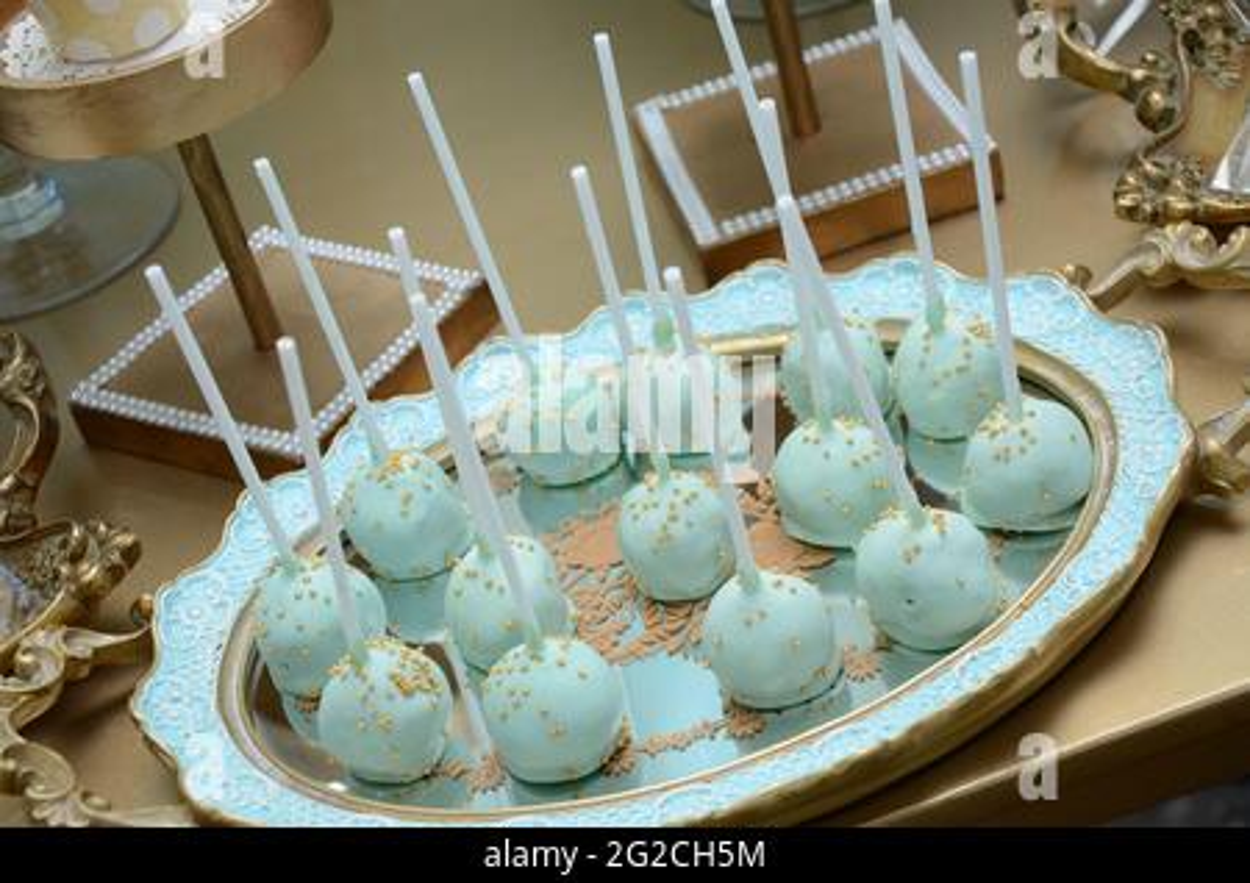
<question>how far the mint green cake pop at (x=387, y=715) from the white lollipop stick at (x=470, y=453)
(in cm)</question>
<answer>8.0 cm</answer>
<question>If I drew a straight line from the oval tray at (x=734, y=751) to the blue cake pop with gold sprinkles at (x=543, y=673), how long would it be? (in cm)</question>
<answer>5.9 cm</answer>
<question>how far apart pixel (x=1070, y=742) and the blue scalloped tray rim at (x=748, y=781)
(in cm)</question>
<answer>9.1 cm</answer>
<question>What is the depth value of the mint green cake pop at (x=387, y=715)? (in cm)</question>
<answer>101.7 cm</answer>
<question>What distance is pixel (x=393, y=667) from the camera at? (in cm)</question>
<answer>102.3 cm</answer>
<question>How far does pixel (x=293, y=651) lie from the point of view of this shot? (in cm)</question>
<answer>105.9 cm</answer>
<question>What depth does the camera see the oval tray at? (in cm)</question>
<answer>101.6 cm</answer>
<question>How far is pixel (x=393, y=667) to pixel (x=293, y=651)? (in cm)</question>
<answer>4.8 cm</answer>
